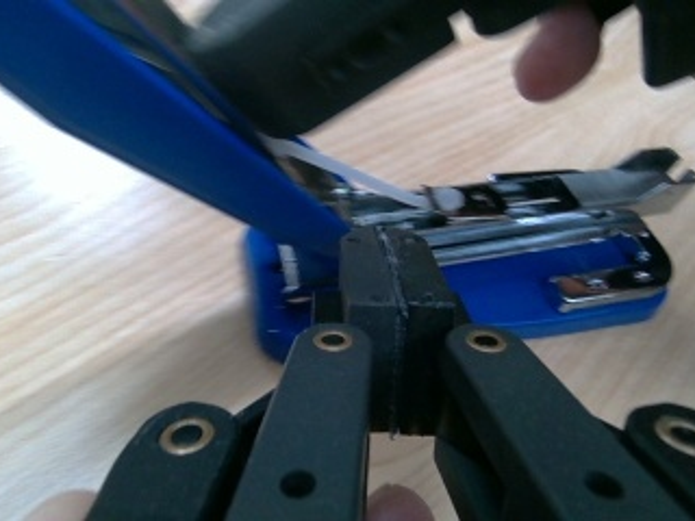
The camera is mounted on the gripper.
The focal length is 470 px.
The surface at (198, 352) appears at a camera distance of 5 inches.
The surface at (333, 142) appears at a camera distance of 7 inches.
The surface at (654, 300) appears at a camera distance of 6 inches.
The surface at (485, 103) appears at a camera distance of 9 inches.
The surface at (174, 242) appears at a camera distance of 6 inches.
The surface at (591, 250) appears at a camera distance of 6 inches.
